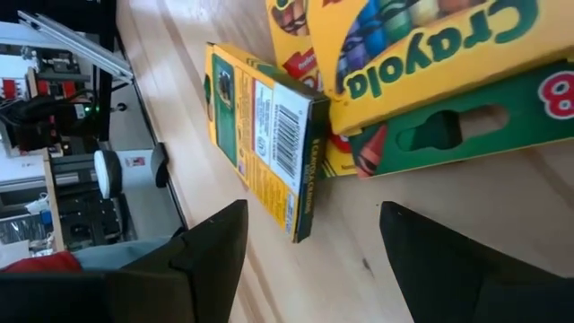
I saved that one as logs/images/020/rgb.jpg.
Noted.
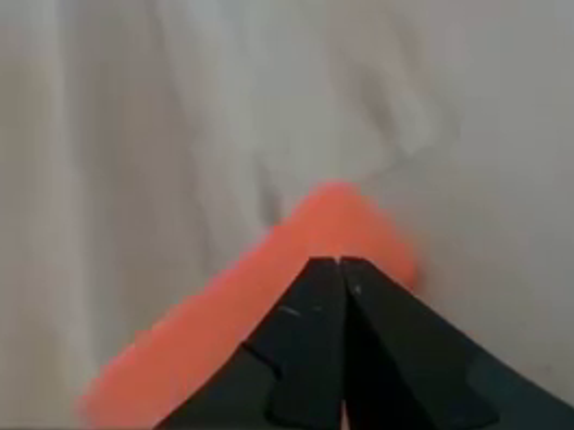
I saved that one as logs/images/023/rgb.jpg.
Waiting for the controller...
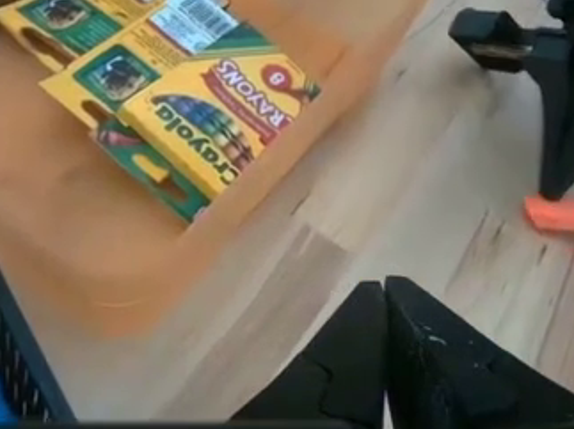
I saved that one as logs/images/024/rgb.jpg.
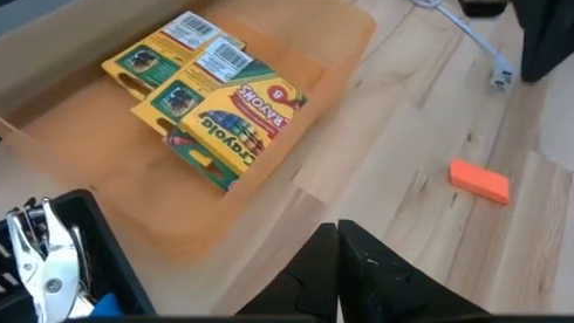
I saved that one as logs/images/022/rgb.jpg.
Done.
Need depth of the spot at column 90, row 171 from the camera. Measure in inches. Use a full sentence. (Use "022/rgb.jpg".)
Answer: In camera coordinates, the spot at column 90, row 171 has a depth of 11.0 inches.
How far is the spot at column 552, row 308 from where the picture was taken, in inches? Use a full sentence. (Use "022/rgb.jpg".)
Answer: As far as I can tell, the spot at column 552, row 308 is 10.4 inches from the camera.
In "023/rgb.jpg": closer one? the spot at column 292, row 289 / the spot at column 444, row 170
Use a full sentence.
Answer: For the spot at column 292, row 289 versus the spot at column 444, row 170, closer to the camera is the spot at column 292, row 289.
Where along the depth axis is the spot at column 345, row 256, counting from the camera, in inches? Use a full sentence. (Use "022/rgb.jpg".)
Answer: The range from the camera to the spot at column 345, row 256 is 3.3 inches.
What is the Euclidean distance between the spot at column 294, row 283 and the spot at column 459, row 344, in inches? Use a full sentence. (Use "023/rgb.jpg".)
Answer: The distance from the spot at column 294, row 283 to the spot at column 459, row 344 is 1.0 inches.
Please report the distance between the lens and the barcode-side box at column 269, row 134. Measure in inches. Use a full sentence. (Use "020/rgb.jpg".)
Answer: The camera sees the barcode-side box at column 269, row 134 at a depth of 5.4 inches.
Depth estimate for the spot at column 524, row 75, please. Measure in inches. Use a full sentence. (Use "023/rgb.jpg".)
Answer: The spot at column 524, row 75 has a depth from the camera of 5.4 inches.
